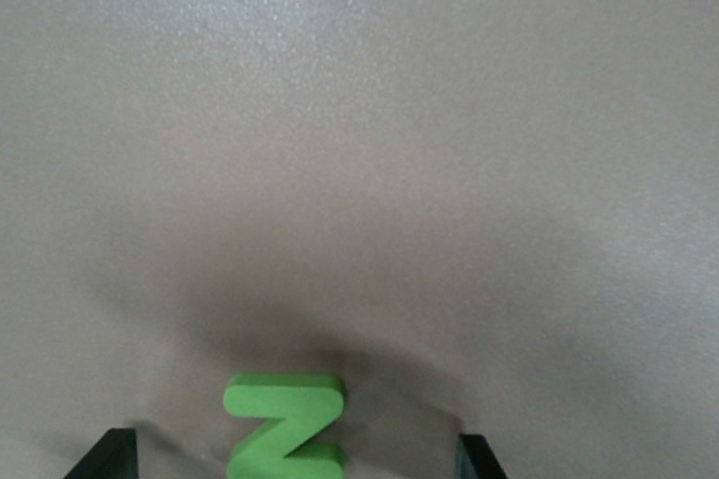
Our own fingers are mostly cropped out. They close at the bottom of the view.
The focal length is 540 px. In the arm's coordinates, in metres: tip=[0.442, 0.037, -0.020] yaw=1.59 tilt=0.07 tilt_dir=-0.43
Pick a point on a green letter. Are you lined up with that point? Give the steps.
Green letter: pixel (278, 457)
Spot straight below the gripper: (297, 459)
Error right in the picture: about -0.003 m
Error up in the picture: about 0.011 m
Picture right, in the arm's axes = (cos(yaw), sin(yaw)) = (cos(1.59), sin(1.59)) = (-0.019, 1.000)
Picture up, in the arm's axes = (-sin(yaw), cos(yaw)) = (-1.000, -0.019)
Move = error right * picture right + error up * picture up = -0.003 * (-0.019, 1.000) + 0.011 * (-1.000, -0.019) = (-0.011, -0.003) m
Goal = tip + move = (0.442, 0.037) + (-0.011, -0.003) = (0.431, 0.034) m
Length of the move = sqrt((-0.011)^2 + (-0.003)^2) = 0.011 m
Lined up (within 0.02 m)? 0.011 < 0.02, so yes
